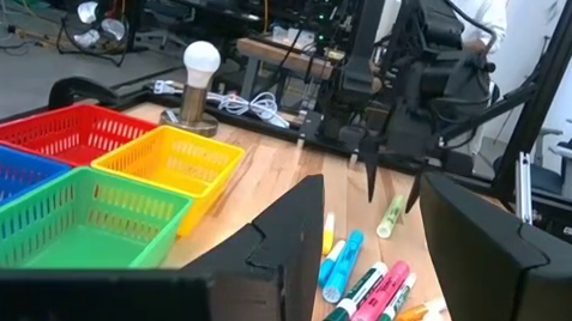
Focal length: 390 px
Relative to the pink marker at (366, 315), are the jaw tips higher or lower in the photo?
In the photo, the jaw tips appear higher than the pink marker at (366, 315).
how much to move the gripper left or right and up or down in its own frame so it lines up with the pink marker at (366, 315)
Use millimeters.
It's 12 mm to the right and 225 mm down.
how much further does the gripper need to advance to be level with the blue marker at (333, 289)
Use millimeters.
194 mm or so.
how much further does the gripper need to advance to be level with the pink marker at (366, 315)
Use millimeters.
173 mm or so.
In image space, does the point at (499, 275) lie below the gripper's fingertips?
Yes.
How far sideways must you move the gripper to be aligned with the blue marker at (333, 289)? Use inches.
0.7 in to the left, more or less.
